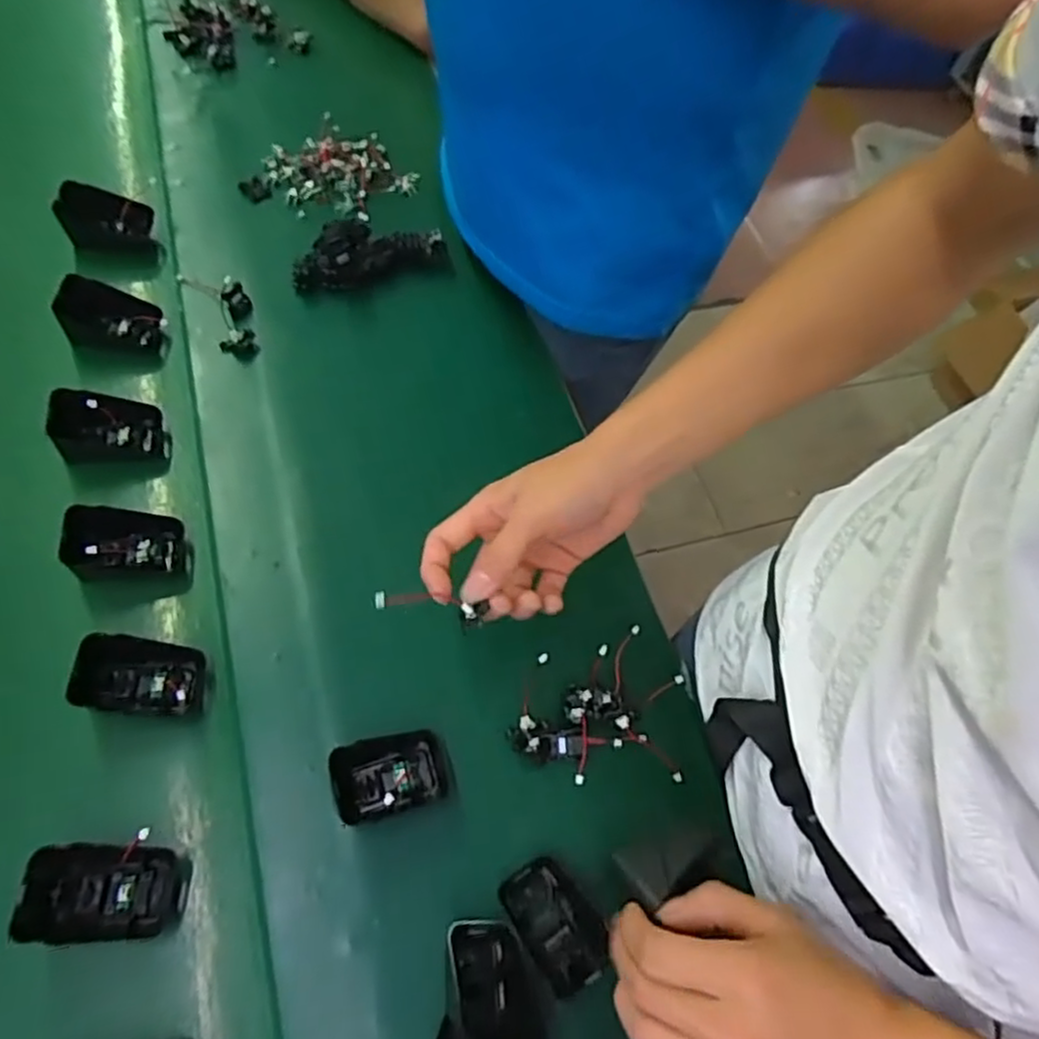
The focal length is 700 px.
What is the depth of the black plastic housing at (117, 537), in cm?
45.9
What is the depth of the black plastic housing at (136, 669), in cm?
42.4
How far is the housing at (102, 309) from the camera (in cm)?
54.7
